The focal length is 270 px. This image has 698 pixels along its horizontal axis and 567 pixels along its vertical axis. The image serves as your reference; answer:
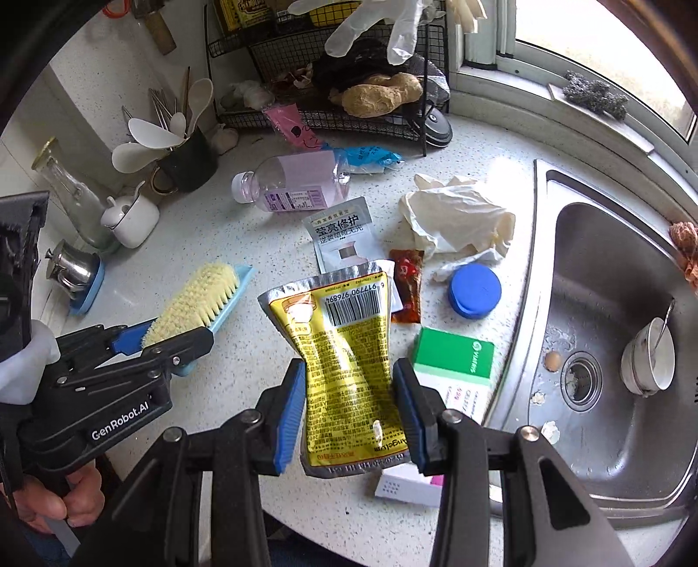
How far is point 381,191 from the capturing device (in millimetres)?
281

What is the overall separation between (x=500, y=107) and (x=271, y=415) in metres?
0.462

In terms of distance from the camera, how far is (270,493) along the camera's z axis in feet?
0.557

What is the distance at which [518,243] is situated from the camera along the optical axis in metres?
0.226

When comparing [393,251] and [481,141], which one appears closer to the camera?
[393,251]

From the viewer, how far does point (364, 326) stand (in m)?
0.110

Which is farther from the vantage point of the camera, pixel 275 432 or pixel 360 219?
pixel 360 219

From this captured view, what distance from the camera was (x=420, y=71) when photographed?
0.793 ft

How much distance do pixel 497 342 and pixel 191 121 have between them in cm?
51.2

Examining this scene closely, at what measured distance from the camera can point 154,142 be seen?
0.240 m

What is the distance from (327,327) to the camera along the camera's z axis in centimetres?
11.3

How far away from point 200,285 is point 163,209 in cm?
32.5

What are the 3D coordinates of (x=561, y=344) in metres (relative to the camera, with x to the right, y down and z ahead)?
(0.359, 0.082, 0.347)

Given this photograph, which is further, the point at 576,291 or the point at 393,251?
the point at 576,291

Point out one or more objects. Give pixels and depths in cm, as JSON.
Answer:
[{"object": "yellow pouch", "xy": [345, 362], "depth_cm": 10.8}]

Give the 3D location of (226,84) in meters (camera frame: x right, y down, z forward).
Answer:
(-0.236, -0.399, 0.342)

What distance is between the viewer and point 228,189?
338mm

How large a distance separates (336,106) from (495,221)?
269 millimetres
